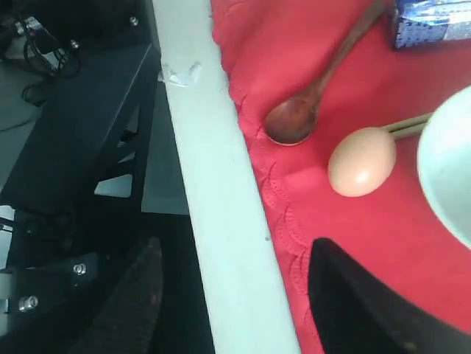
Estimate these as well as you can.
For a straight-on approach to the red cloth at column 277, row 43, what lateral and vertical repositioning does the gripper need first?
[A] 1.7 inches right, 2.3 inches up [B] 1.7 inches right, 2.3 inches down [C] 1.7 inches left, 2.3 inches down [D] 1.7 inches left, 2.3 inches up
A
how far is the red cloth at column 277, row 43 in front of gripper along the direction its pointing
[A] 10.6 inches [B] 4.9 inches
A
